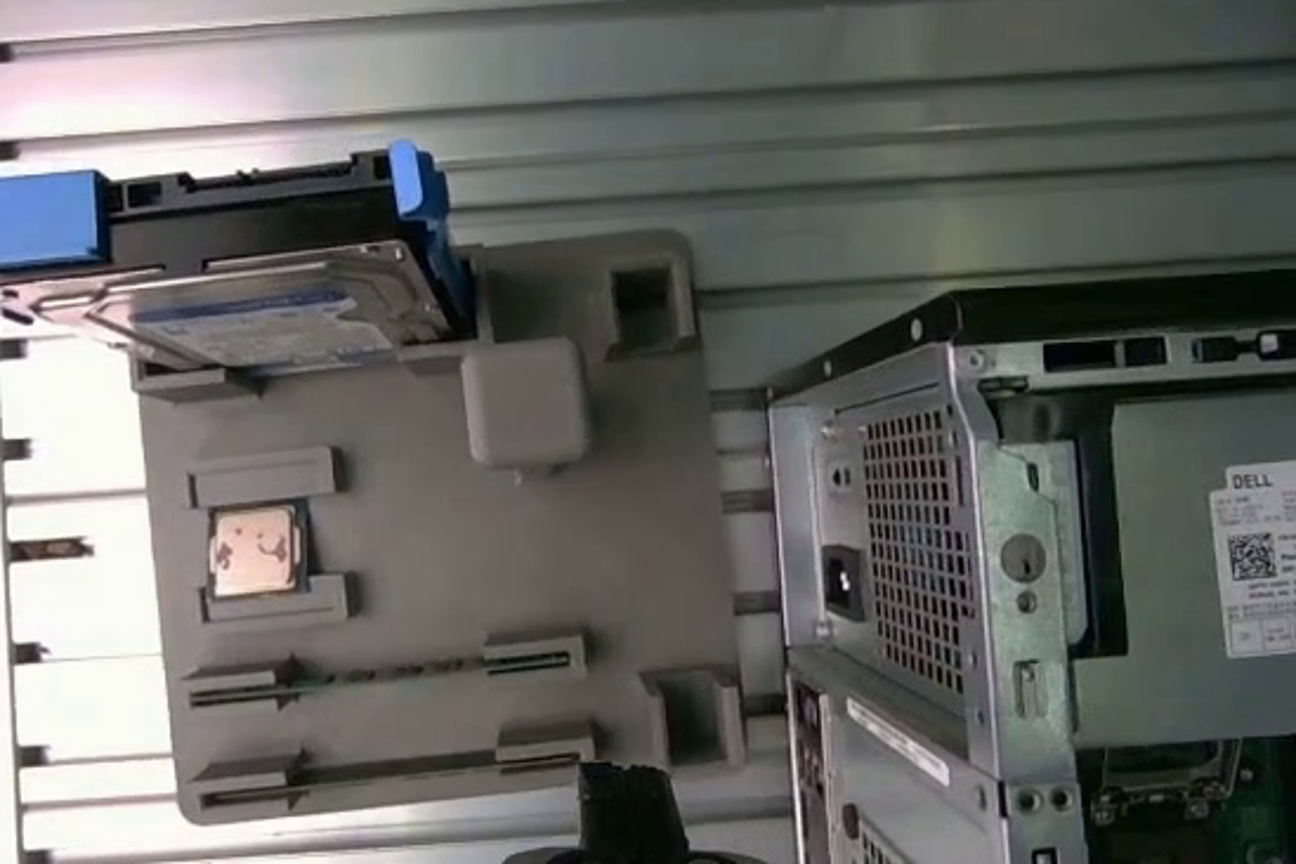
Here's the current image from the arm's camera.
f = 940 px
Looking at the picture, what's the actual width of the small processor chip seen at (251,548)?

33 millimeters.

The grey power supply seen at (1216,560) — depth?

206 millimeters.

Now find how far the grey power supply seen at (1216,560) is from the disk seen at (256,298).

236 millimeters.

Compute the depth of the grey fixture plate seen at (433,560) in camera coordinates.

355 millimeters.

